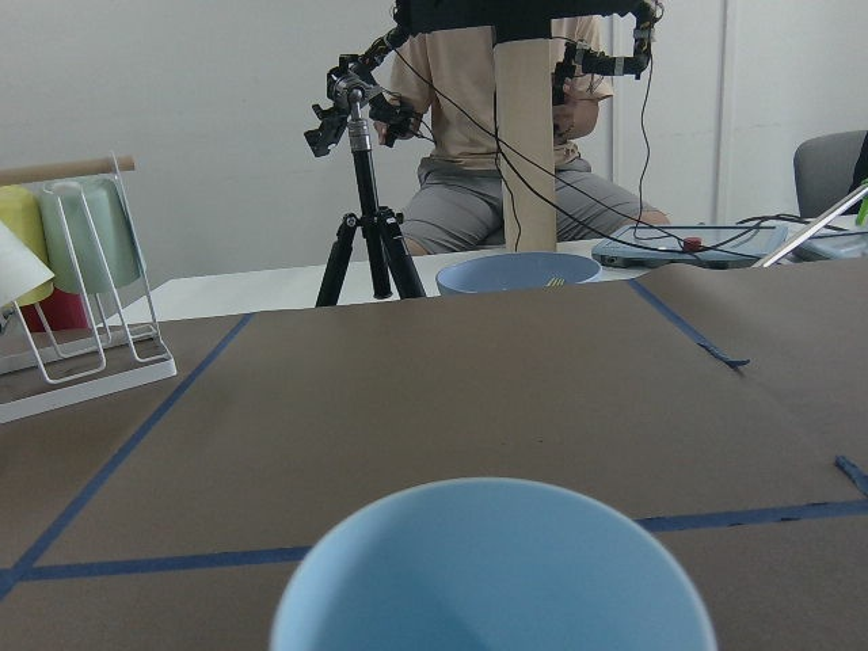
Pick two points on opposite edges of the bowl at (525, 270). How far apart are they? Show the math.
True size: about 19.7 cm
Opposite edges: (435, 278), (597, 263)
Apparent size = sqrt((597 - 435)^2 + (278 - 263)^2) = 163 px
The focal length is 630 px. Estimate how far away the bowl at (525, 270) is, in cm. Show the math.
Distance = focal length * true size / apparent size = 630 * 19.7 / 163 = 76.1 cm
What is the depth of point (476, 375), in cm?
46.1
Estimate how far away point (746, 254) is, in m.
0.976
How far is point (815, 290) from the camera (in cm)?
56.4
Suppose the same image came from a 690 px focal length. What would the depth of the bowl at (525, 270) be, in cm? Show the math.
Distance = focal length * true size / apparent size = 690 * 19.7 / 163 = 83.4 cm
